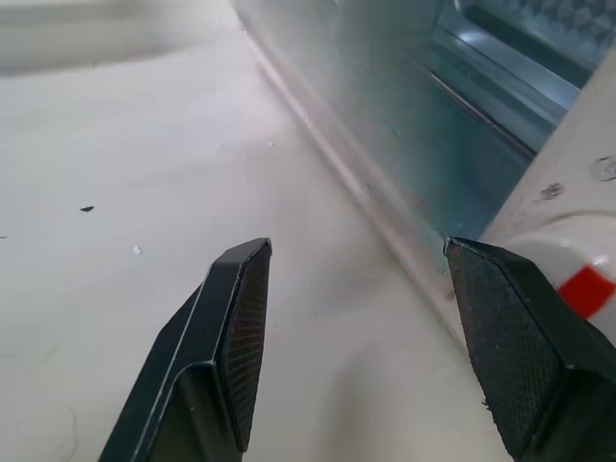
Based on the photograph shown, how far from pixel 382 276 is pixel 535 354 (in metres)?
0.119

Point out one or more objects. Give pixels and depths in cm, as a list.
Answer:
- red switch (586,289): 8.8 cm

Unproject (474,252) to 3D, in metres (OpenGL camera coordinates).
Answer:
(0.040, -0.005, -0.090)

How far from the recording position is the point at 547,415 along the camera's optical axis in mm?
60

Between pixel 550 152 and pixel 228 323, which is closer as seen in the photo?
pixel 228 323

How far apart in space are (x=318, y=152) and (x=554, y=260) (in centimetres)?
17.0

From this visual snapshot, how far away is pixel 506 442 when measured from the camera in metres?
0.070

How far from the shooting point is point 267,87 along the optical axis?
0.294 m

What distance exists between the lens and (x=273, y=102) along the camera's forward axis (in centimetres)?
28.1

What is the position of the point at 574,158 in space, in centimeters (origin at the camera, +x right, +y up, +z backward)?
(6.5, 1.7, -8.9)

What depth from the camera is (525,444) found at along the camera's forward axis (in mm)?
65

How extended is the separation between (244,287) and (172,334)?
0.016m

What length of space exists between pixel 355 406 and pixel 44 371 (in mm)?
119

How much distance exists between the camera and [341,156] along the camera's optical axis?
0.778 feet

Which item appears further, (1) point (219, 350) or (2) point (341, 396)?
(2) point (341, 396)

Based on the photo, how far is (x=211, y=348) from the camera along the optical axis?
6.0 cm

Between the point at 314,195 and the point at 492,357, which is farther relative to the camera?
the point at 314,195

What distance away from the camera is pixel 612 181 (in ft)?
0.269
